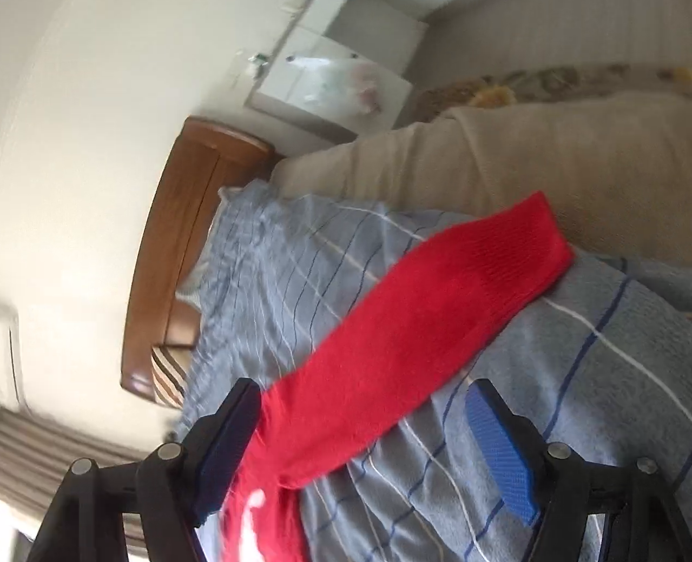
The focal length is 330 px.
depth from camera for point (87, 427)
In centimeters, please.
188.9
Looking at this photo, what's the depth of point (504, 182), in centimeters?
20.1
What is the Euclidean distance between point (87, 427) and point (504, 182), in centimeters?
303.8
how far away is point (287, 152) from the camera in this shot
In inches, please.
71.3
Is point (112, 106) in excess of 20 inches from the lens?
Yep.
